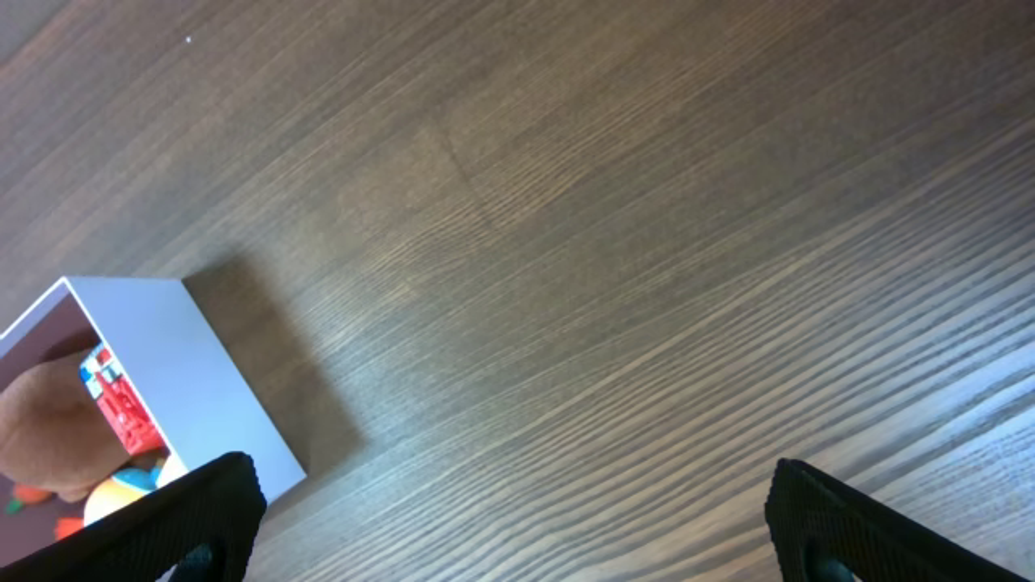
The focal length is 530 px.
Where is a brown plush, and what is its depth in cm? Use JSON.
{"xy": [62, 451], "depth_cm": 35.6}
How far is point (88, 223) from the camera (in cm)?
44.2
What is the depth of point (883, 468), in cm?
31.6
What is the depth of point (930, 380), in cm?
31.1
